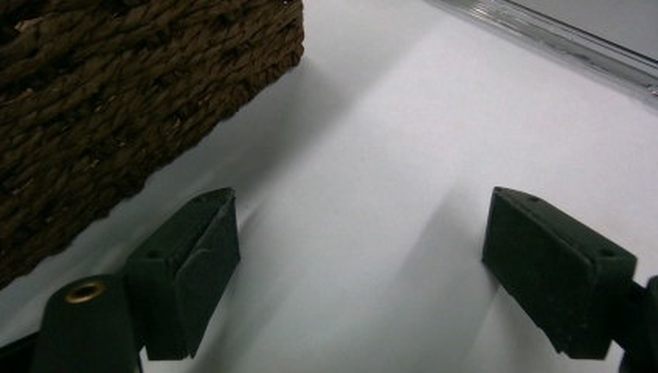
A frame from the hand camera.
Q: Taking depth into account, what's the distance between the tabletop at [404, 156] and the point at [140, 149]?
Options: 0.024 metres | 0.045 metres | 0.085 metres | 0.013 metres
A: 0.085 metres
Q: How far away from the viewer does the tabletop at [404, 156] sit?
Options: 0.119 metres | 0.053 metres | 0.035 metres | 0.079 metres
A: 0.119 metres
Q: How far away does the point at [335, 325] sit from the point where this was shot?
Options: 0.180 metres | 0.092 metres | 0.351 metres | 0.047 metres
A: 0.092 metres
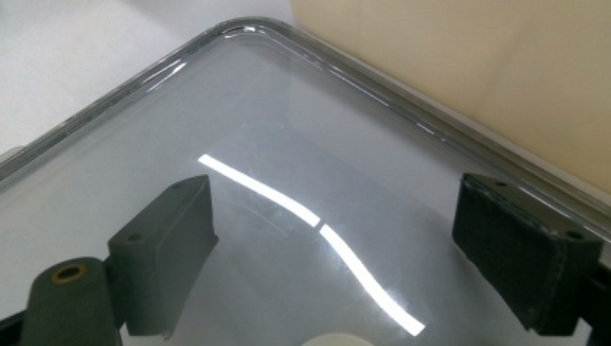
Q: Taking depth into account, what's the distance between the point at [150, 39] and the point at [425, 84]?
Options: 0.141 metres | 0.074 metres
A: 0.141 metres
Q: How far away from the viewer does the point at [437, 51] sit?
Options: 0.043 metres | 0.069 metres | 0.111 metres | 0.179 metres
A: 0.111 metres
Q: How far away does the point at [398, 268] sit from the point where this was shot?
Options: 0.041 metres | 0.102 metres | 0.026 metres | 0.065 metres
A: 0.102 metres
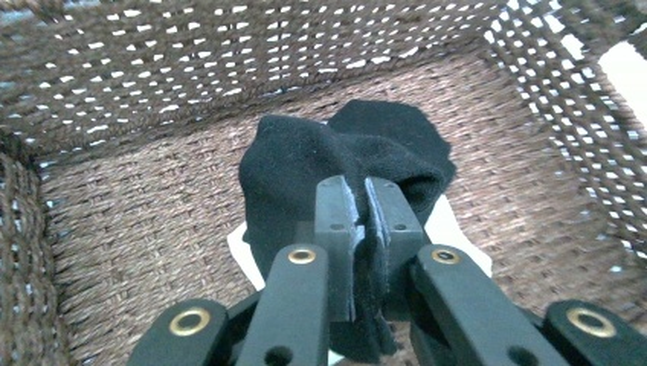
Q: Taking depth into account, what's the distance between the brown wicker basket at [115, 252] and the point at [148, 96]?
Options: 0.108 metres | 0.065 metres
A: 0.108 metres
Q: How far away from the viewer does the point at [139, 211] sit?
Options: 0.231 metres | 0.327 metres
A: 0.231 metres
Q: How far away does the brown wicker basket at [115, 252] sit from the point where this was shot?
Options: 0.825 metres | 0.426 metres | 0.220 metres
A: 0.220 metres
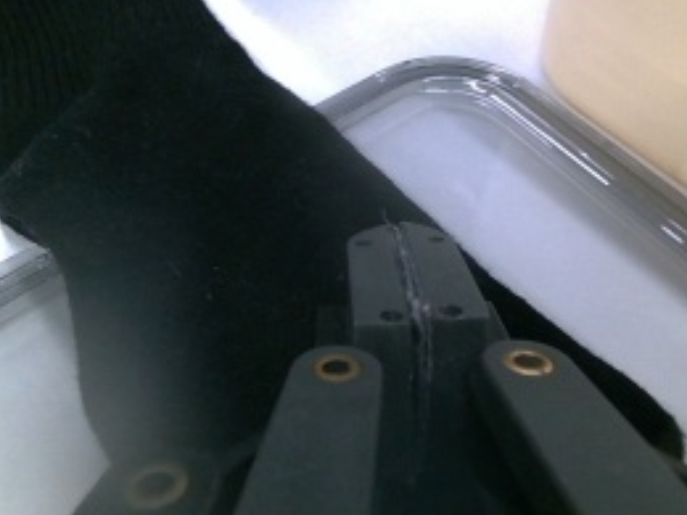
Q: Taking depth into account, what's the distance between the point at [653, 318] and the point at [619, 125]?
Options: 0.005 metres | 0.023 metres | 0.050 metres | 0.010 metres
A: 0.050 metres
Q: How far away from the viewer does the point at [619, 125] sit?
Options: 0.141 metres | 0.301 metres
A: 0.141 metres
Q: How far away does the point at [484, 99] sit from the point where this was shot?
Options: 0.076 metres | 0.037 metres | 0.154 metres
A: 0.154 metres
